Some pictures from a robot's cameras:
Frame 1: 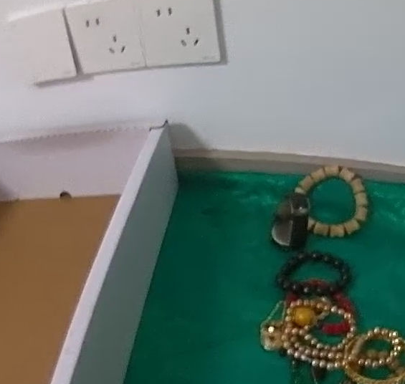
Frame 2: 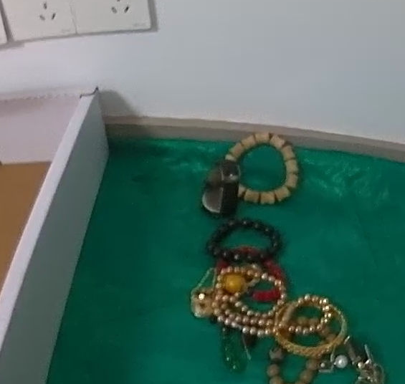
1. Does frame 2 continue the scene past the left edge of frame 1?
No
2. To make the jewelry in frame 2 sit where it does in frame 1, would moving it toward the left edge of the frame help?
No
